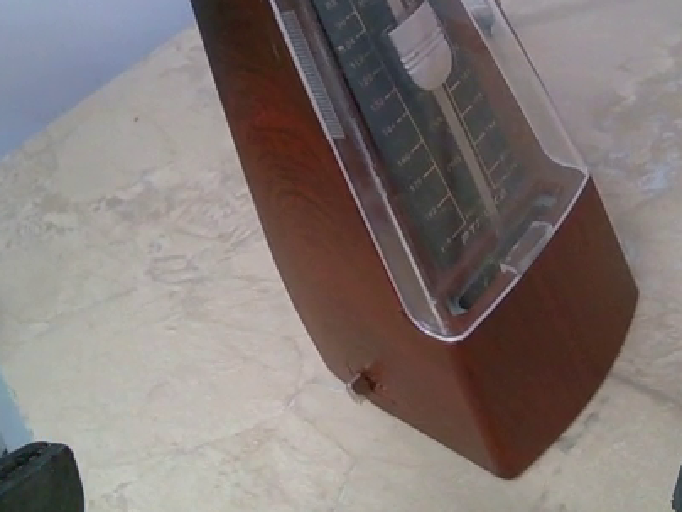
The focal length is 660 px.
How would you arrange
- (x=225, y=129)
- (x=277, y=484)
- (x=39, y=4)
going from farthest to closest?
(x=39, y=4), (x=225, y=129), (x=277, y=484)

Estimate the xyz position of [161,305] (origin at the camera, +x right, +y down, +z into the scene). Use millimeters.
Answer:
(-96, 26, 361)

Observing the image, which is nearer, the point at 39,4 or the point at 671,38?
the point at 671,38

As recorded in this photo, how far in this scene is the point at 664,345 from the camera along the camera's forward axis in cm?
22.8

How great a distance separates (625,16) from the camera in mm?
384

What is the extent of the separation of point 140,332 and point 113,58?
1.410 feet

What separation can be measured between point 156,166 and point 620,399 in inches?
14.30

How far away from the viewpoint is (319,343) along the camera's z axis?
260 millimetres

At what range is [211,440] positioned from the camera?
0.281 metres

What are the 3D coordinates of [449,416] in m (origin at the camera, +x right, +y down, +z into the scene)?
(0.035, 0.052, 0.213)

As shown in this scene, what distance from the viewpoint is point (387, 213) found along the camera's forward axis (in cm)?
17.5

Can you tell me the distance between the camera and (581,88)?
35.1 centimetres

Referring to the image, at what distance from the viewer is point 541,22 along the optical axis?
415 mm

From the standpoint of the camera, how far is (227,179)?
428 mm

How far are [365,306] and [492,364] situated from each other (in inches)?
1.67

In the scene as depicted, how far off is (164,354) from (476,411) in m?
0.184

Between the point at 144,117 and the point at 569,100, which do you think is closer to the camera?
the point at 569,100

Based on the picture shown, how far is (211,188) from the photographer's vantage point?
0.428m

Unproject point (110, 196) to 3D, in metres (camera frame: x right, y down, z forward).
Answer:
(-0.163, -0.042, 0.476)

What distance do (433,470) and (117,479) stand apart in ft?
0.463

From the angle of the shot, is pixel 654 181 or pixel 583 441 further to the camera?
pixel 654 181

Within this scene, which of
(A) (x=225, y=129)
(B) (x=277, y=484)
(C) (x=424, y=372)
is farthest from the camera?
(A) (x=225, y=129)

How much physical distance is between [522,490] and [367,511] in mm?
54
